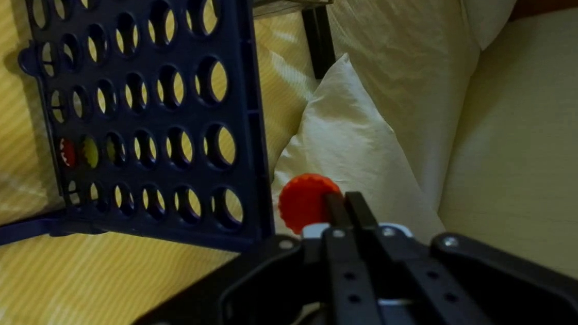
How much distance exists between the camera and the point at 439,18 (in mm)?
1201

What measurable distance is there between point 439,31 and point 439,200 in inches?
21.25

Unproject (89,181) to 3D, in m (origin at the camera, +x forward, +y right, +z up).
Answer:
(0.278, -0.149, -0.014)

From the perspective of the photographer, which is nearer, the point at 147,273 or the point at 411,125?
the point at 147,273

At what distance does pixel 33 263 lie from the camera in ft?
1.04

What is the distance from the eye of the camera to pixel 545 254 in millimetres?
1118

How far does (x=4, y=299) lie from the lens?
29.7 centimetres

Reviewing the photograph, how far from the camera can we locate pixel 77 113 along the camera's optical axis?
27.2cm

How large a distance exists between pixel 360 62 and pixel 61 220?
26.52 inches

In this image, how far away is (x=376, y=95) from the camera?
0.89 meters

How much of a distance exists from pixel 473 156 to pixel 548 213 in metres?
0.30

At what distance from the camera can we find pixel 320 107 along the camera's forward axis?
0.59 metres

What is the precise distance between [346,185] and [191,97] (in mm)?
345

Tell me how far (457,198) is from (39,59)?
1307 millimetres

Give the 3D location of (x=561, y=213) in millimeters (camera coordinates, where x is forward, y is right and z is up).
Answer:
(1153, 812, -152)

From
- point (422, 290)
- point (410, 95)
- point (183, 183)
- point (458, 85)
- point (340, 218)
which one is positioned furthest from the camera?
point (458, 85)

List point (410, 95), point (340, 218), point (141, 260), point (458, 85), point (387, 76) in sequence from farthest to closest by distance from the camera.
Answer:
point (458, 85) > point (410, 95) > point (387, 76) > point (141, 260) > point (340, 218)

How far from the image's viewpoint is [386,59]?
93.0 cm

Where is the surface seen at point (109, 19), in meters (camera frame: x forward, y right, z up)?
(0.232, -0.111, 0.088)

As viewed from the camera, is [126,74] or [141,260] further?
[141,260]

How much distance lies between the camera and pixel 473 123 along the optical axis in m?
1.43

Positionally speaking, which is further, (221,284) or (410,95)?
(410,95)

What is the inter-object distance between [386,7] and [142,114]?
839 millimetres
